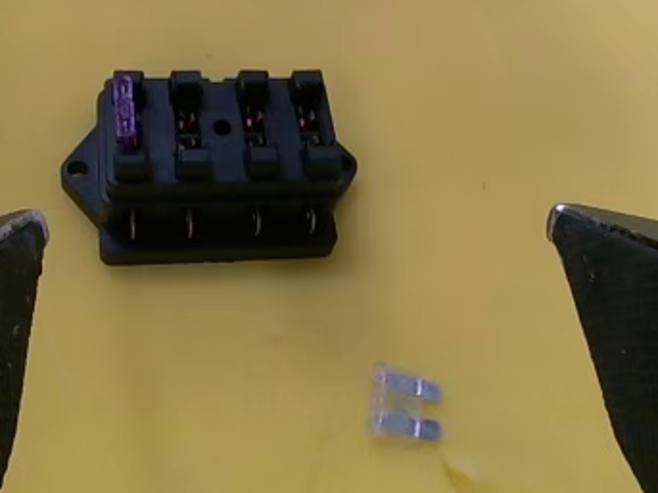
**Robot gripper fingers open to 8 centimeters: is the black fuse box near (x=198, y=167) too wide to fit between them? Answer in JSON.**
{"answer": false}

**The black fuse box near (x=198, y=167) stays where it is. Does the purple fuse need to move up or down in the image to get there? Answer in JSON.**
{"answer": "down"}

